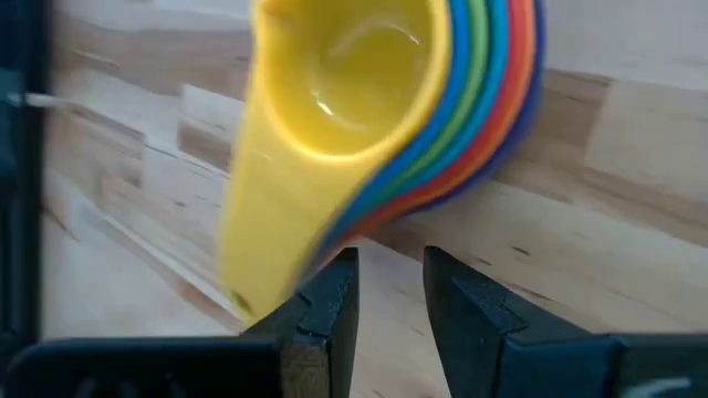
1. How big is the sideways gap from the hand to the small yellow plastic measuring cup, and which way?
Close to 1.4 cm to the left.
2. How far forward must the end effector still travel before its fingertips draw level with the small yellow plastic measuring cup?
Estimated 1.5 cm.
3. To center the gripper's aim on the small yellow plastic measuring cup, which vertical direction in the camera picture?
Up, in its own frame.
